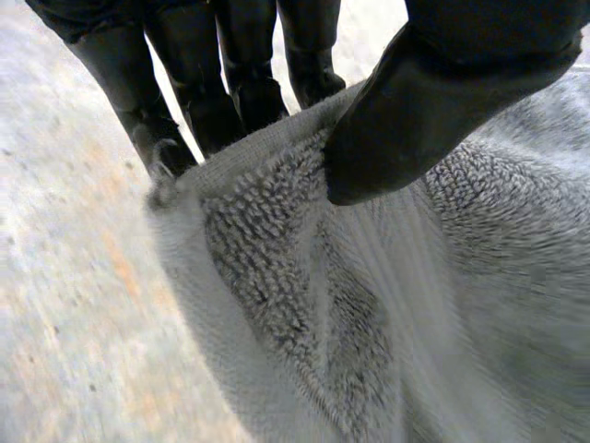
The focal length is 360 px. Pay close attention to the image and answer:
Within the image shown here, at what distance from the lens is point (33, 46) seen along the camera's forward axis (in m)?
0.631

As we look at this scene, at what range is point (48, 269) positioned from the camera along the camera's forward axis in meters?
0.512

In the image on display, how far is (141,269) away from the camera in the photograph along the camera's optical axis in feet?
1.716

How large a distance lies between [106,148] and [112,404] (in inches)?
14.98

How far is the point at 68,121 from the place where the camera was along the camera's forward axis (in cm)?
58.8

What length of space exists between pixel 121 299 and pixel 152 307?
46mm

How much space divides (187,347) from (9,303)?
252 millimetres

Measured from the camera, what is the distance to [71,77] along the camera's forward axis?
61.6 centimetres

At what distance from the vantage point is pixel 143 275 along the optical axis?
1.707 ft

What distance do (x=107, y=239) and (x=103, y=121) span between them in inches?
8.12

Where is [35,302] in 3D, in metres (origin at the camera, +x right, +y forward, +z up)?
(-0.360, 0.496, -0.108)

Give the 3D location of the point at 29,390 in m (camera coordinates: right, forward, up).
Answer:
(-0.343, 0.461, -0.214)

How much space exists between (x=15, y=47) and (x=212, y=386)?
2.174 ft

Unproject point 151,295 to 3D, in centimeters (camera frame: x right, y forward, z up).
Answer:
(-20.4, 51.1, -10.1)

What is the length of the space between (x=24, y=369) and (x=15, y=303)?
9.1 centimetres

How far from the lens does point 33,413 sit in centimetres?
45.3

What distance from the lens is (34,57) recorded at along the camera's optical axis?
2.045 ft

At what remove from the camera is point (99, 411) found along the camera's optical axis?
1.508 feet
